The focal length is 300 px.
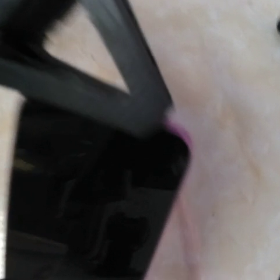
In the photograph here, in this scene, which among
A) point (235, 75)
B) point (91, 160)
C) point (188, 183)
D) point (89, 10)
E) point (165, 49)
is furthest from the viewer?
point (165, 49)

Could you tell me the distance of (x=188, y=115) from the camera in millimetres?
246

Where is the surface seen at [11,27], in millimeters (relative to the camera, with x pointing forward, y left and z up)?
(92, 43, 38)

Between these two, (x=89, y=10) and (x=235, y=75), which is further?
(x=235, y=75)

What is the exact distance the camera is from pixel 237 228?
0.194 metres

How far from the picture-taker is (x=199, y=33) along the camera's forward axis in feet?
0.989

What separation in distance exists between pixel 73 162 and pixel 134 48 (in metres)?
0.049

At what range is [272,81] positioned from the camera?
0.264m

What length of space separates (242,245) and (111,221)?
0.111 meters

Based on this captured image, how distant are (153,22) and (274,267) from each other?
0.263m

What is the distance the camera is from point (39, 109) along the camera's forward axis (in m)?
0.103

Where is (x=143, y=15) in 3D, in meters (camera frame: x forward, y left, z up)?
(0.321, -0.004, 0.140)

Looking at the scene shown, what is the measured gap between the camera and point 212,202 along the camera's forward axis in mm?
205

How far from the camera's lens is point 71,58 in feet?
0.941

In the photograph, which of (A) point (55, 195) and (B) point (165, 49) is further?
(B) point (165, 49)

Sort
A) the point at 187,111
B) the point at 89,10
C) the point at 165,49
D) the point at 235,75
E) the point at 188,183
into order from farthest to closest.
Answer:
1. the point at 165,49
2. the point at 235,75
3. the point at 187,111
4. the point at 188,183
5. the point at 89,10

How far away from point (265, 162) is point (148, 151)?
0.485 feet

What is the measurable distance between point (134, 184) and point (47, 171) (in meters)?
0.034

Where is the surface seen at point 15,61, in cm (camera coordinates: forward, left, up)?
(9.4, 4.2, 2.7)

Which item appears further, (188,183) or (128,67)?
(188,183)

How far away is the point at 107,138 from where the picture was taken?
0.348ft

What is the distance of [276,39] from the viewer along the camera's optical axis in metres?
0.296
